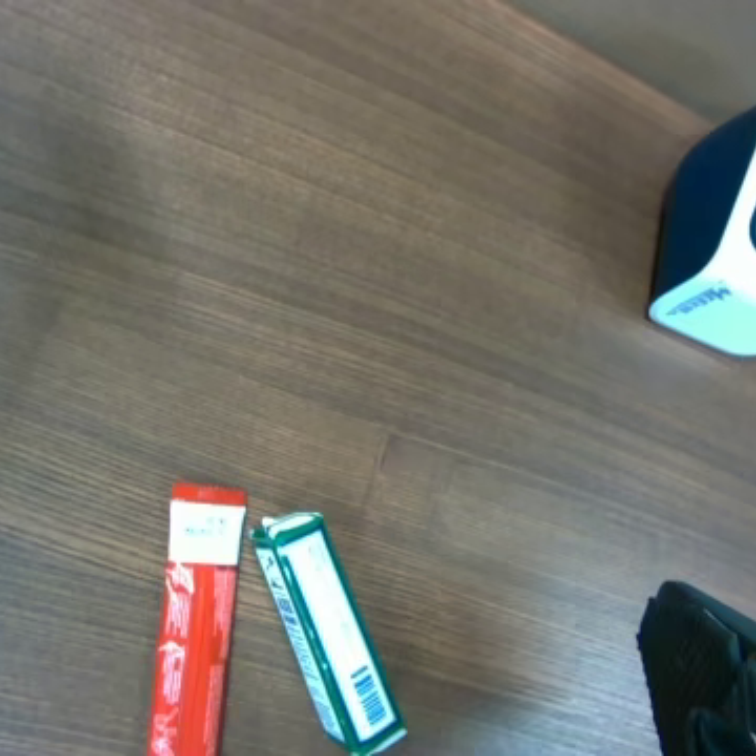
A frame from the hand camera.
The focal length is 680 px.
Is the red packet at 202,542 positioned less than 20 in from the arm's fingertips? Yep
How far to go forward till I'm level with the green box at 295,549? Along where the gripper points, the separation between its tips and the green box at 295,549 is 14.5 cm.
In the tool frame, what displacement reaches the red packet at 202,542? The TCP reaches the red packet at 202,542 after a tool-frame translation of 4.4 cm to the left, 11.7 cm down and 15.8 cm forward.
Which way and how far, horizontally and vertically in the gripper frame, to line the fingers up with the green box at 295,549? To line the gripper up with the green box at 295,549 in its own frame, it should move 0.5 cm to the left and 10.9 cm down.
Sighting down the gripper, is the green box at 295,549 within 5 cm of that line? Nope
